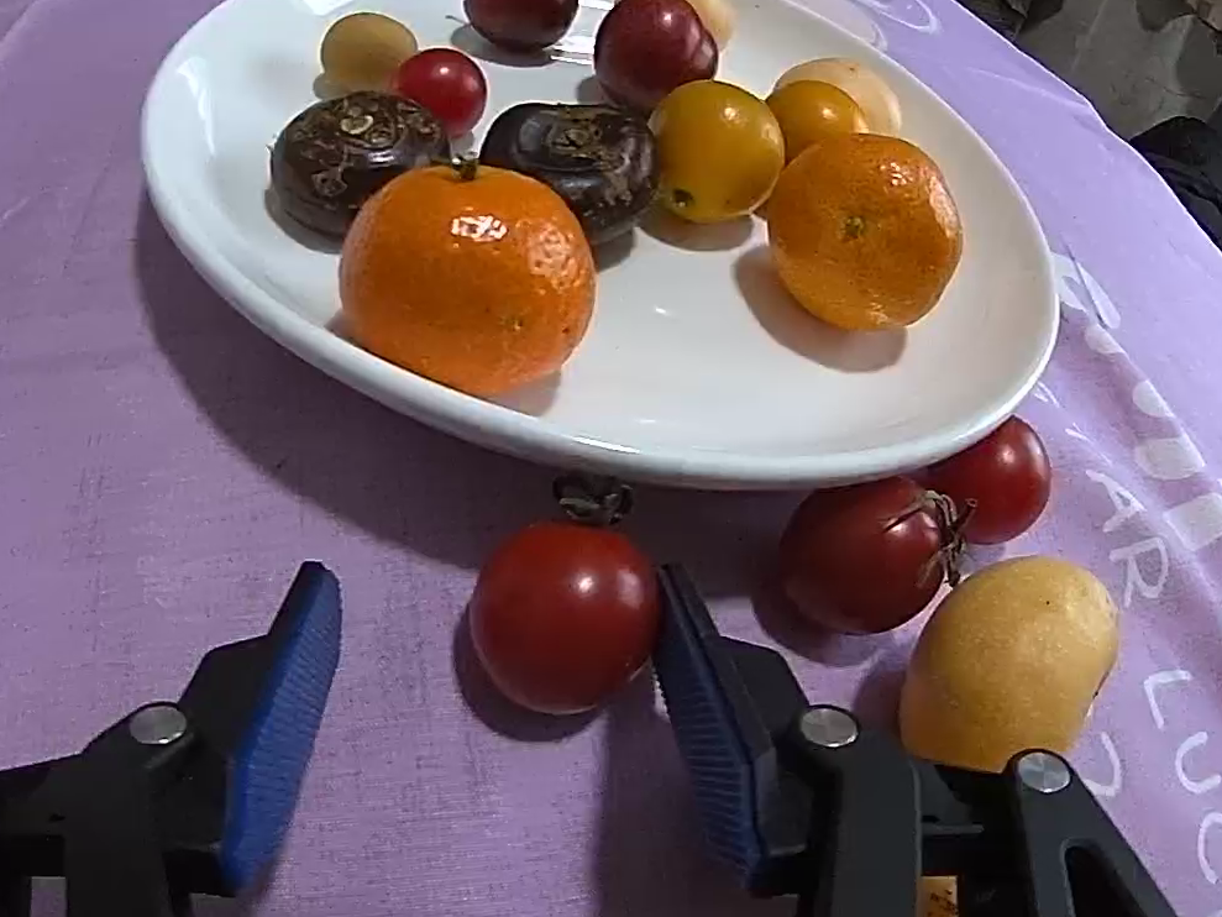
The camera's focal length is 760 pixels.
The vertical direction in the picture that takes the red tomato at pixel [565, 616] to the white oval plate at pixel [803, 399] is up.
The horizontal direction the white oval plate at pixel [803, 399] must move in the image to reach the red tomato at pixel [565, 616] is left.
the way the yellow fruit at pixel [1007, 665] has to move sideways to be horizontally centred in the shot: left.
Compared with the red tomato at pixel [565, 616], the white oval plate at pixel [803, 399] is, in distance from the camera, farther.
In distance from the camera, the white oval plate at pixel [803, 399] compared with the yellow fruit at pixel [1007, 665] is farther.
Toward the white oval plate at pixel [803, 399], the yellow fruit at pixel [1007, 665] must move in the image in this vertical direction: up.
